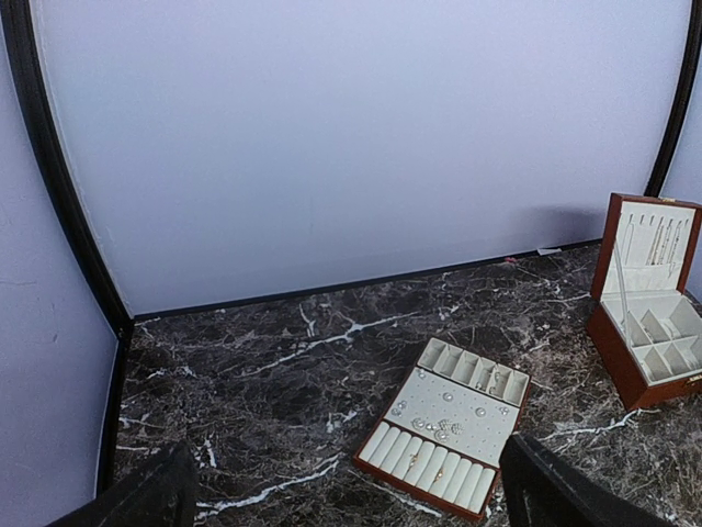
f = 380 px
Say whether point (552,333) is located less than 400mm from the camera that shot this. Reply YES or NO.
NO

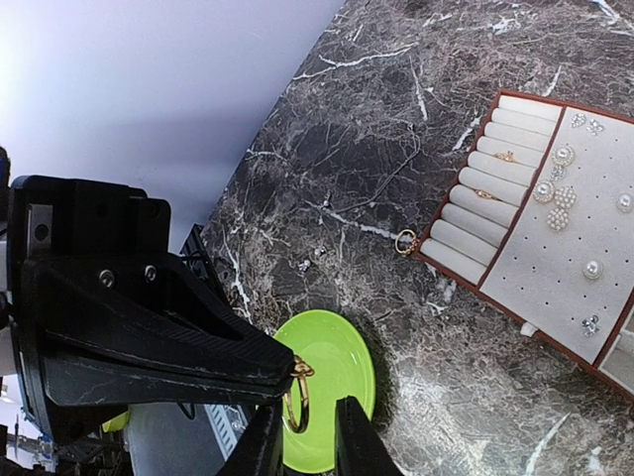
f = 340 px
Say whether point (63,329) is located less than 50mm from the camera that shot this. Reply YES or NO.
NO

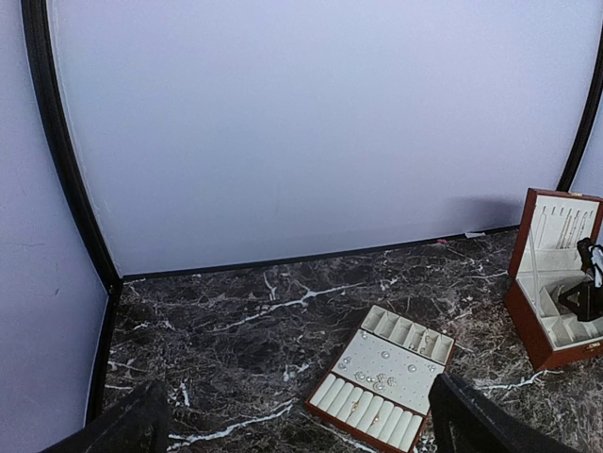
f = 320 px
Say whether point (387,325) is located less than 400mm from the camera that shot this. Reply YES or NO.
NO

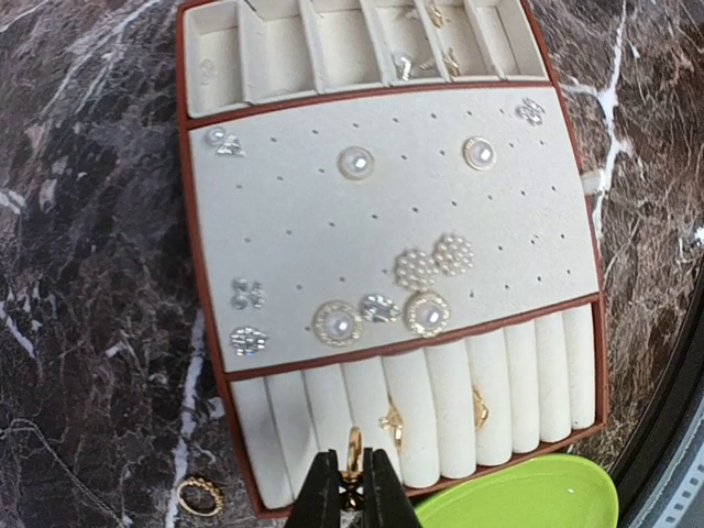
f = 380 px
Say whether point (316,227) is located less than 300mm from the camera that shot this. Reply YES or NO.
YES

